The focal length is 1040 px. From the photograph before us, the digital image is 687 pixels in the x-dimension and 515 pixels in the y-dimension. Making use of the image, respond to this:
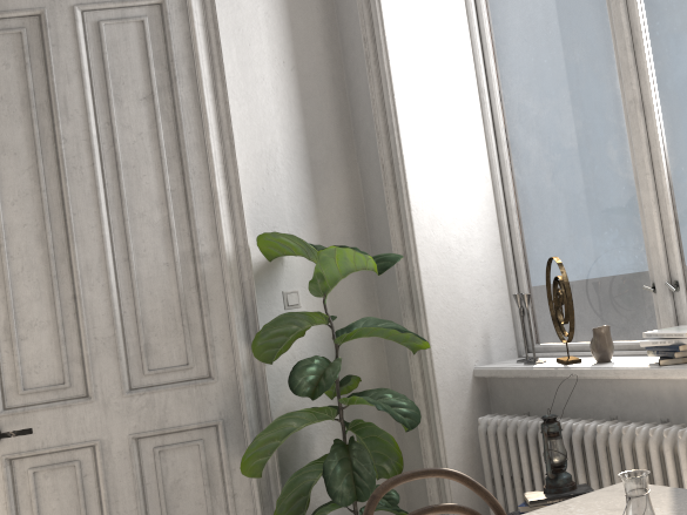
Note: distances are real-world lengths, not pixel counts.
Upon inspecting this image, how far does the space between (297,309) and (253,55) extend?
1113mm

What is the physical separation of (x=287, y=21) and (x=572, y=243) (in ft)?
5.21

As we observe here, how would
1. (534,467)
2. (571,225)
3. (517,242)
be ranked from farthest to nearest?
(517,242) → (571,225) → (534,467)

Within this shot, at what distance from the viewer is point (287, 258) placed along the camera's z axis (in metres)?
4.50

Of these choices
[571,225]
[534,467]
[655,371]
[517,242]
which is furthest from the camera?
[517,242]

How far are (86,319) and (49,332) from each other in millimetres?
154

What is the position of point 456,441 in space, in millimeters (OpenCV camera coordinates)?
(476, 776, 4407)

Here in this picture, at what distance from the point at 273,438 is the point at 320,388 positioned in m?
0.38

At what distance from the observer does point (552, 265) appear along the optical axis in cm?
442

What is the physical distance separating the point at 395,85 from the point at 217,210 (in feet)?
3.02

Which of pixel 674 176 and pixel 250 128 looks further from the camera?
pixel 250 128

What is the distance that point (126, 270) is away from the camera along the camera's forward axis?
14.2 feet

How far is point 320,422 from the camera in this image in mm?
4506

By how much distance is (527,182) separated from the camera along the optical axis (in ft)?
14.8

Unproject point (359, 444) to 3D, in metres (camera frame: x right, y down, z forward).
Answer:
(0.06, 0.71, 4.00)

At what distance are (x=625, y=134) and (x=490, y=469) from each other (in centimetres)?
147

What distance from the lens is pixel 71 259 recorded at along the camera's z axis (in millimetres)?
4301

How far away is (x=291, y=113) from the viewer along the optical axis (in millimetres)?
4571

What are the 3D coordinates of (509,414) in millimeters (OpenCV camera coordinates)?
(703, 666, 4418)

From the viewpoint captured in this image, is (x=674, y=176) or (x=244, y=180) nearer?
(x=674, y=176)

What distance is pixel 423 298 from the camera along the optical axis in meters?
4.39

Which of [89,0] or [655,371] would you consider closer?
[655,371]

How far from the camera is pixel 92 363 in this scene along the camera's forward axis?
14.0 ft
